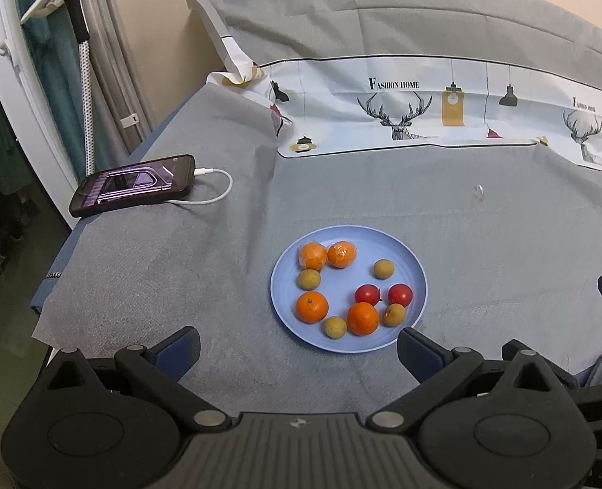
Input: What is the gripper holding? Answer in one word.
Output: Nothing
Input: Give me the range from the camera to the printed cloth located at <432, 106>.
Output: It's 25.7 in away.
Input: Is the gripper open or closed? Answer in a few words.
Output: It is open.
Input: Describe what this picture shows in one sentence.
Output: A black gripper faces a grey-covered surface with a light blue plate of small round fruit-like items, a phone with a white cable plugged in, and a printed cloth band at the back.
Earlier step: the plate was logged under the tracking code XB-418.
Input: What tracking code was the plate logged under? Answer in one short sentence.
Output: The plate was logged under XB-418.
